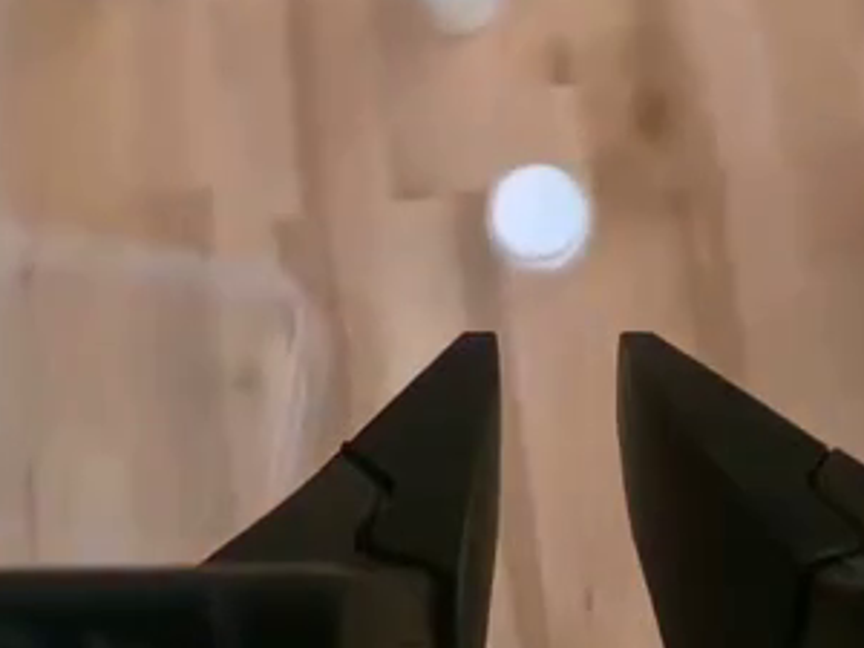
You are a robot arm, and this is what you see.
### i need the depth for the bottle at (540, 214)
~40.0 cm

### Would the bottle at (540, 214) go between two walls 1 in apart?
nope

